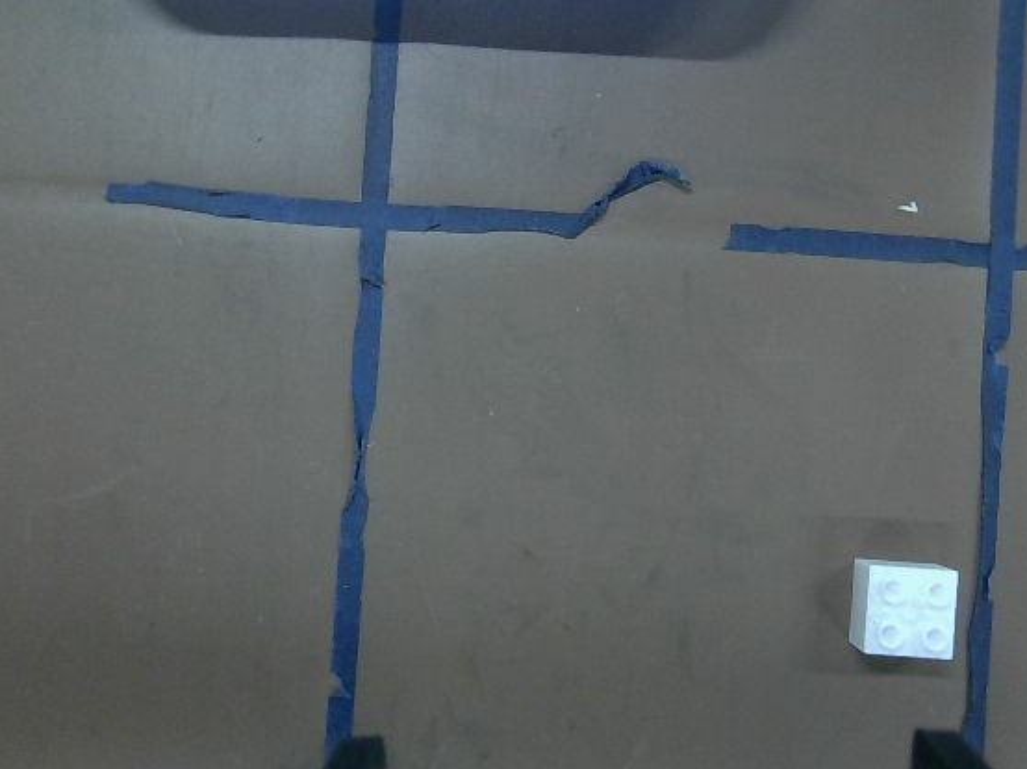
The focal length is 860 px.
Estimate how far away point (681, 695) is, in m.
0.323
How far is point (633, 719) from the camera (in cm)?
32.3
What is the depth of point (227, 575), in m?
0.324
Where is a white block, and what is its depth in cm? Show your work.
Position in the image: (903, 601)
Edges: (851, 605), (956, 613)
Size in pixels = sqrt((956 - 851)**2 + (613 - 605)**2) = 105 px
Actual size ~ 3.6 cm
Depth = focal length * actual size / size in pixels = 860 * 3.6 / 105 = 29.5 cm
